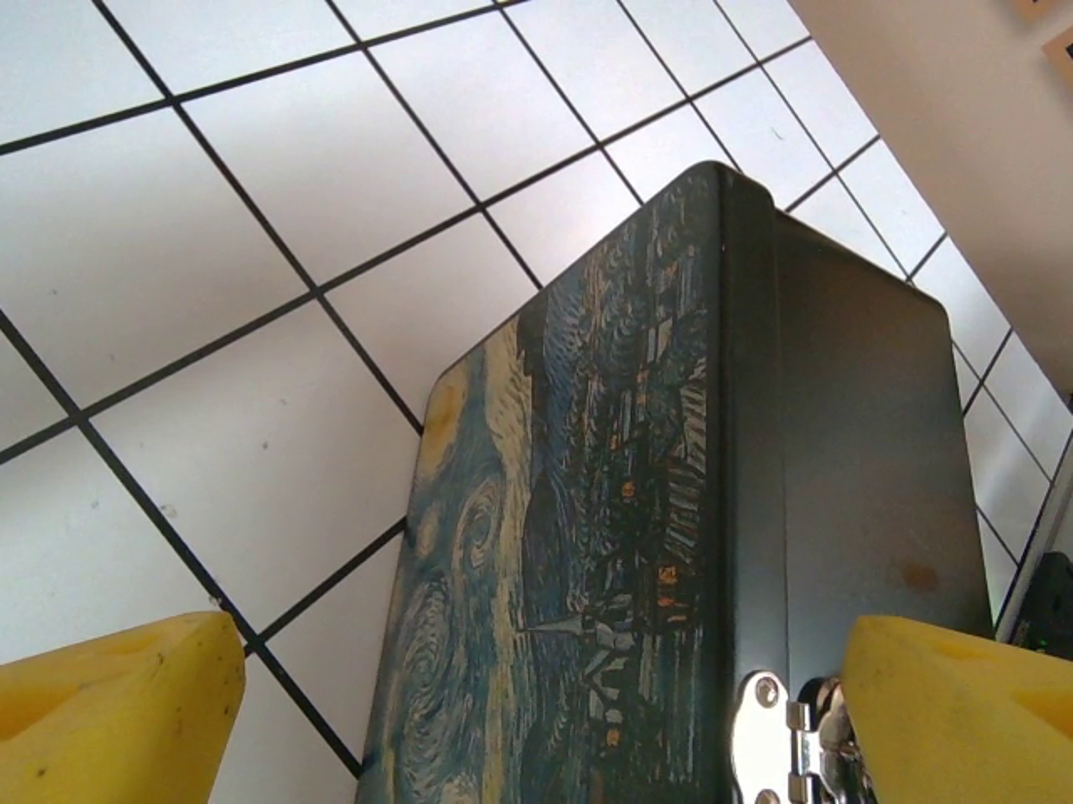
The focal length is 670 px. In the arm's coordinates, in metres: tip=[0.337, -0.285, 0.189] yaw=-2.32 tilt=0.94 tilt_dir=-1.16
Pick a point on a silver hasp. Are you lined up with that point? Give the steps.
Silver hasp: at (775, 737)
Where the gripper would land, going straight down: (307, 657)
Gap right in the picture ~ 0.041 m
Gap up in the picture ~ -0.014 m
Picture right, in the arm's axes = (cos(yaw), sin(yaw)) = (cos(-2.32), sin(-2.32)) = (-0.681, -0.732)
Picture up, in the arm's axes = (-sin(yaw), cos(yaw)) = (0.732, -0.681)
Move = gap right * picture right + gap up * picture up = 0.041 * (-0.681, -0.732) + (-0.014) * (0.732, -0.681) = (-0.038, -0.020) m
Goal = tip + move = (0.337, -0.285) + (-0.038, -0.020) = (0.299, -0.305) m
Distance to move = sqrt((-0.038)**2 + (-0.020)**2) = 0.043 m
Lined up (within 0.02 m)? 0.043 >= 0.02, so no
